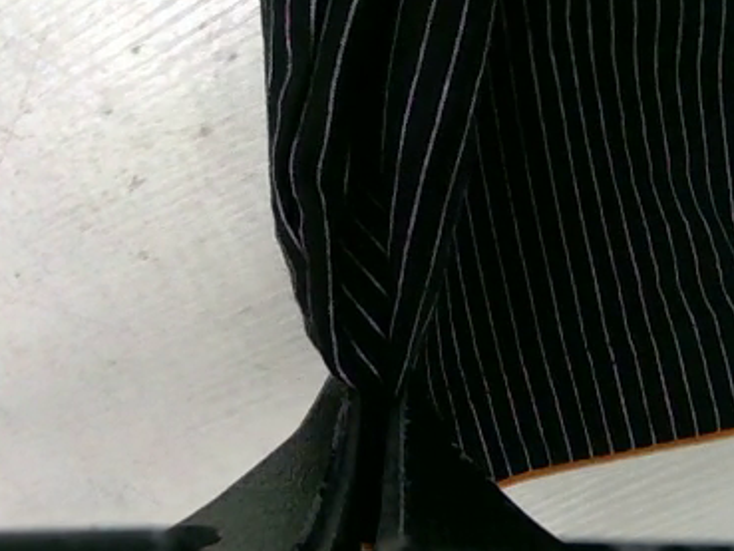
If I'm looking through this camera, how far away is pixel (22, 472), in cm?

It's about 24.9 cm away.

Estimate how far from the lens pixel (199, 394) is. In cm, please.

Depth: 23.3 cm.

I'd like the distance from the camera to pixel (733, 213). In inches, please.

Around 7.2 in.

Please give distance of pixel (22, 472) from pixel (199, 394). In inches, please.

~2.6 in

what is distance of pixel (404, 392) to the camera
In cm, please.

It's roughly 12.9 cm from the lens.

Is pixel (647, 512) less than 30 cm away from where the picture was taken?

yes

